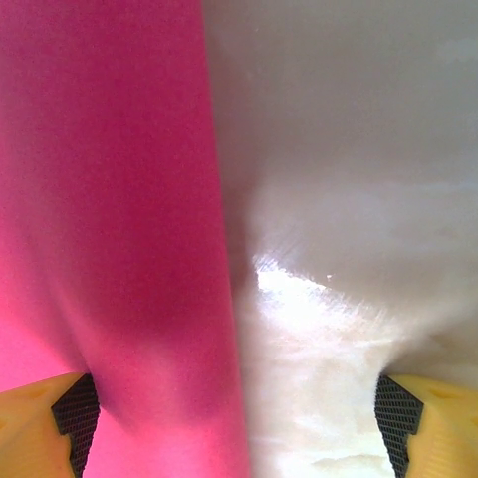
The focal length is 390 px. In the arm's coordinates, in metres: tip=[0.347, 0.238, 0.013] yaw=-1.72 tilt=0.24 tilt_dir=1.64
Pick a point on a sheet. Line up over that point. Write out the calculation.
Sheet: at (69, 199)
Spot straight below the gripper: (240, 387)
Error right in the picture ≈ -0.032 m
Error up in the picture ≈ 0.048 m
Picture right, in the arm's axes = (cos(yaw), sin(yaw)) = (cos(-1.72), sin(-1.72)) = (-0.149, -0.989)
Picture up, in the arm's axes = (-sin(yaw), cos(yaw)) = (0.989, -0.149)
Move = error right × picture right + error up × picture up = -0.032 × (-0.149, -0.989) + 0.048 × (0.989, -0.149) = (0.052, 0.024) m
Target = tip + move = (0.347, 0.238) + (0.052, 0.024) = (0.399, 0.262) m
Length of the move = √(0.052² + 0.024²) = 0.057 m
Lined up to begin with (within 0.02 m)? 0.057 ≥ 0.02, so no
